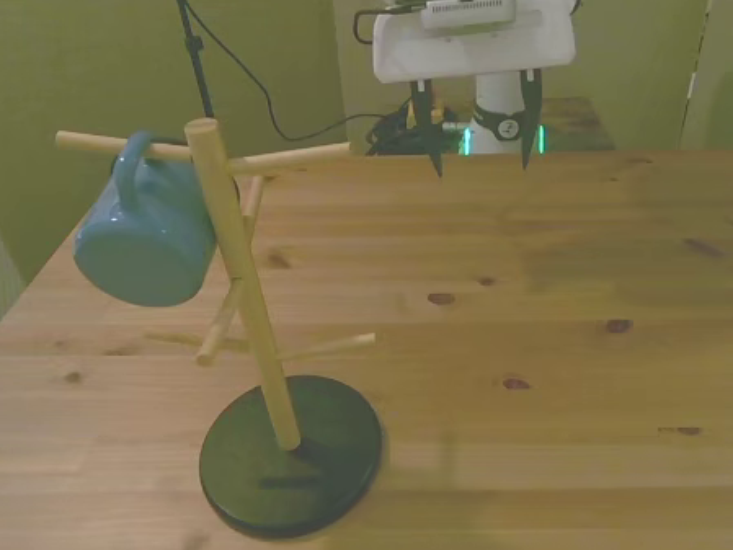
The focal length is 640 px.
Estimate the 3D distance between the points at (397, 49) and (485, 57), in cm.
8.7
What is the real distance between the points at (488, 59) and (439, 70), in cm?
4.9
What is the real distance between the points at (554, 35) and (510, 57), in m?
0.047
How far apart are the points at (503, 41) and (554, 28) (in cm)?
4.9
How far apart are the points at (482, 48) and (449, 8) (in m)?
0.049
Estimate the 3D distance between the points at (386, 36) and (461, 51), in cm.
7.6
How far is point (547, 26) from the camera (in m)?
0.617
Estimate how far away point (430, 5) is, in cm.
61.8
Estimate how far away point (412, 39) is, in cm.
63.4
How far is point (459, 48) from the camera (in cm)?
62.9
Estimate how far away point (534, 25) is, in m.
0.618
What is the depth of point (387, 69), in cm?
64.0
